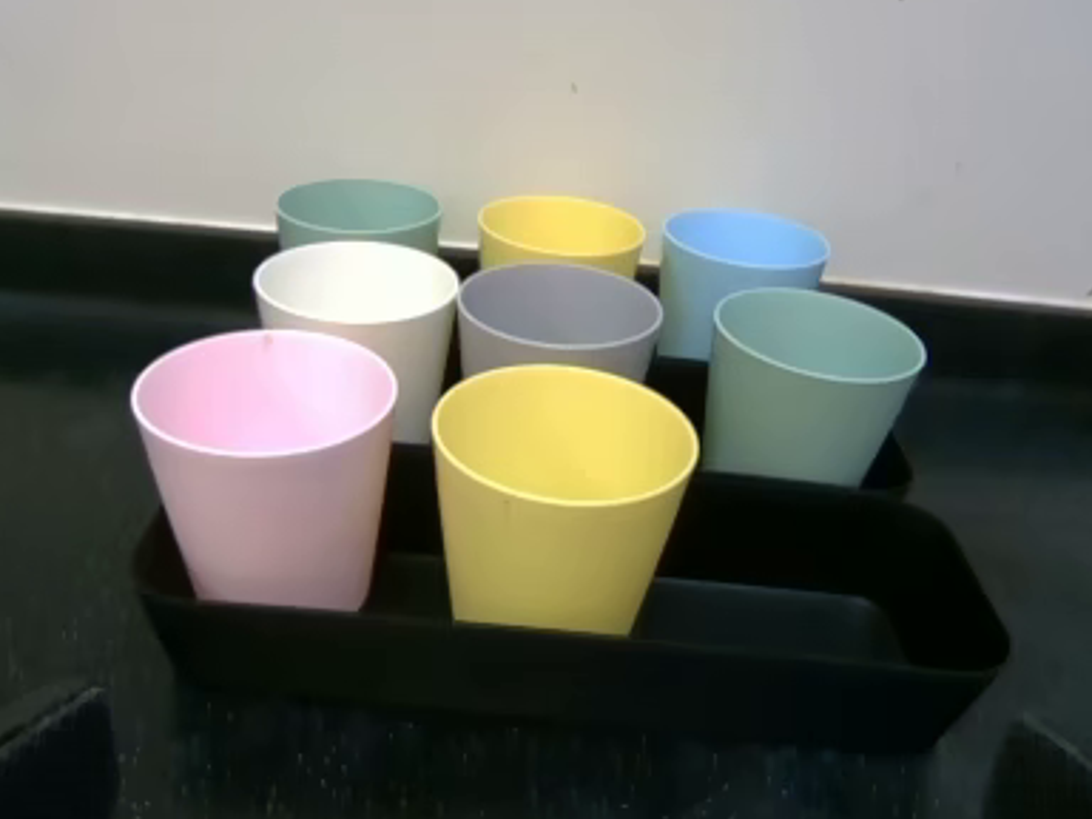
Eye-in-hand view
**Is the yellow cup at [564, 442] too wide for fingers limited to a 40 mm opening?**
Yes.

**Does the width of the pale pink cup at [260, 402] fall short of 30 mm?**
No.

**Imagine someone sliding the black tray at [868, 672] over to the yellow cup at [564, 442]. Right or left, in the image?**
Left.

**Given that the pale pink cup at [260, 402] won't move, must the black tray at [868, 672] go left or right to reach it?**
Left.

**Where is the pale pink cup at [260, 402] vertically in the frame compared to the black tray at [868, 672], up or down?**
Up.

